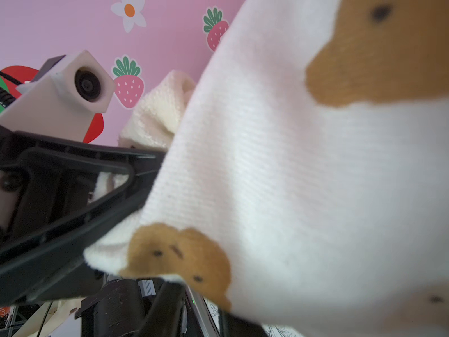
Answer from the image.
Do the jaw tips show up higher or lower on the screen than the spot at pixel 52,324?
In the picture, the jaw tips appear higher than the spot at pixel 52,324.
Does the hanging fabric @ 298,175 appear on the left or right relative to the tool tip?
Looks like right.
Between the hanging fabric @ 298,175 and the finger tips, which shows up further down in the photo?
The finger tips are further down in the photo.
